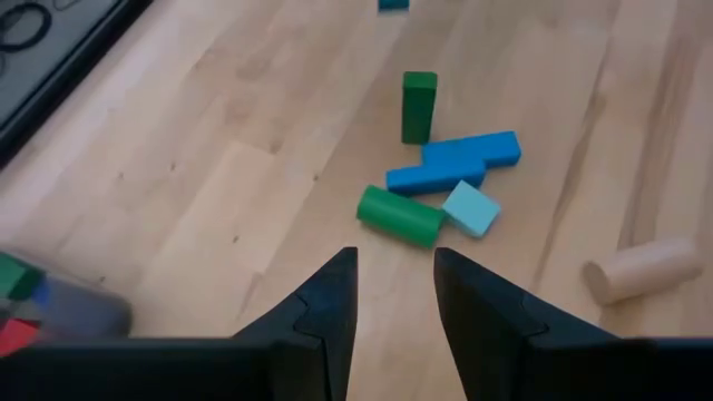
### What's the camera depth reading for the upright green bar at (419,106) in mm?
267 mm

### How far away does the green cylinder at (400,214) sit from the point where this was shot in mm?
266 mm

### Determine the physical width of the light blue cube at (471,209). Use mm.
37 mm

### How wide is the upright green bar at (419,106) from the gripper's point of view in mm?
23 mm

